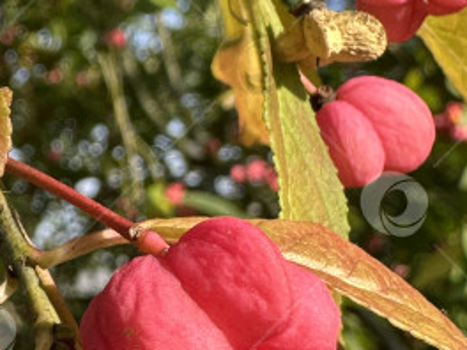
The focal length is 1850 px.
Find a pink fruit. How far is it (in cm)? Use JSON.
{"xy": [216, 329], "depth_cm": 10.5}
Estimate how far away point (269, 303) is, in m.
0.10
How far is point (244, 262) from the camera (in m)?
0.10
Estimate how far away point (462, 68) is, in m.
0.15
